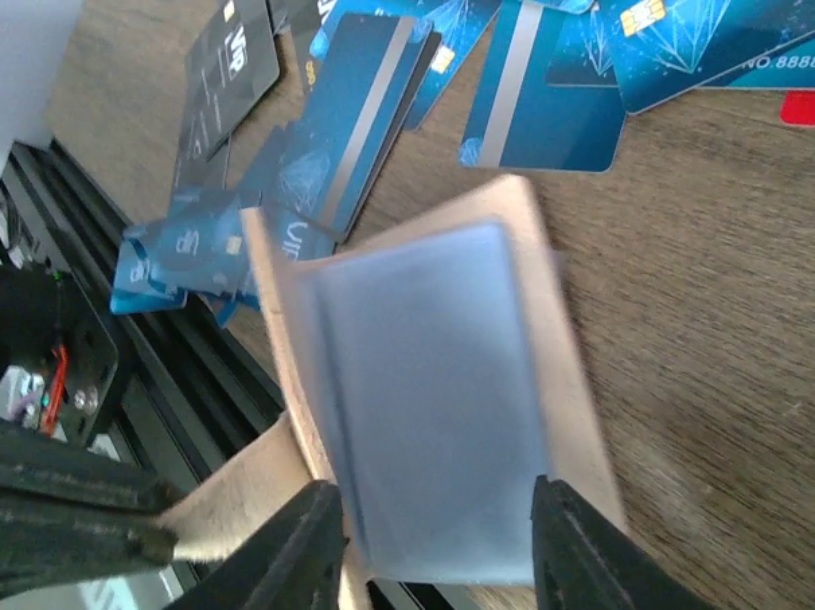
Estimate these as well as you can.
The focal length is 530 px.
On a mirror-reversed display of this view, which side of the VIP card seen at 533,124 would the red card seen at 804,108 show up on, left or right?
left
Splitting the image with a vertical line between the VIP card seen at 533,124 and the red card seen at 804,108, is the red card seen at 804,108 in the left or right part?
right
